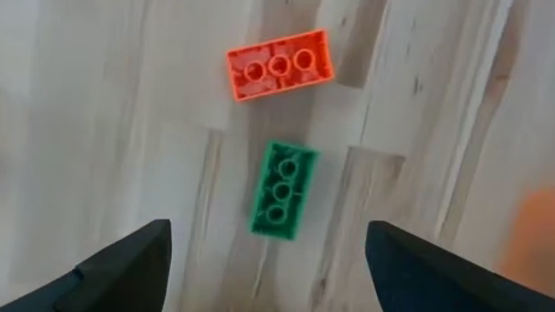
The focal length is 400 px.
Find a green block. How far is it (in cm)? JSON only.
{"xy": [290, 160], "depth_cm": 26.0}
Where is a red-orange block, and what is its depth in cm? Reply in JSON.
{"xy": [279, 65], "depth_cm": 25.3}
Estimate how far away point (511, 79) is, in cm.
28.4
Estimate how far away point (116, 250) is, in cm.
8.3
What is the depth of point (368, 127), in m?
0.283
